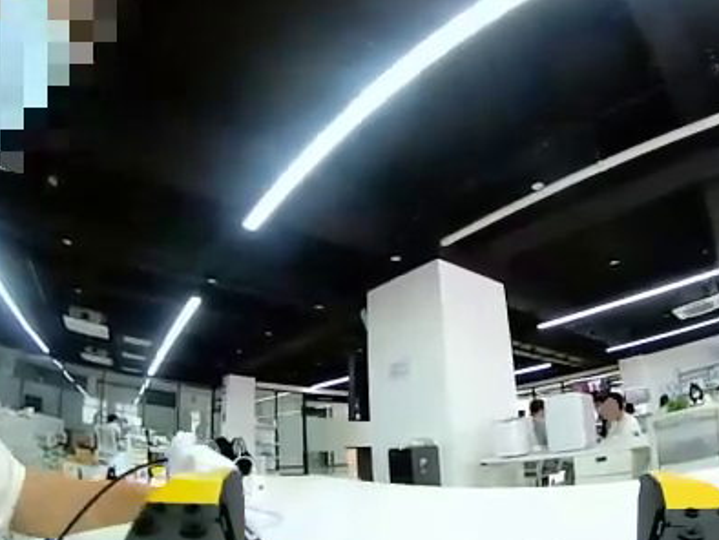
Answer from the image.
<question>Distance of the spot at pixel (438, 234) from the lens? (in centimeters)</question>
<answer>Around 338.9 centimeters.</answer>
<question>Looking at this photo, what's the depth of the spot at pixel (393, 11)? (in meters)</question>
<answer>Close to 1.709 meters.</answer>
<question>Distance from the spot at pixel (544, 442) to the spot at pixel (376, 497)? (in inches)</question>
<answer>My estimate is 73.5 inches.</answer>
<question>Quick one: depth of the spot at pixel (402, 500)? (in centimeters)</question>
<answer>Approximately 96.4 centimeters.</answer>
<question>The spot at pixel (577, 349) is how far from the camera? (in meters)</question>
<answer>Depth: 4.552 meters.</answer>
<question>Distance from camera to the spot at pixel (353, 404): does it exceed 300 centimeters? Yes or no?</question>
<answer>yes</answer>
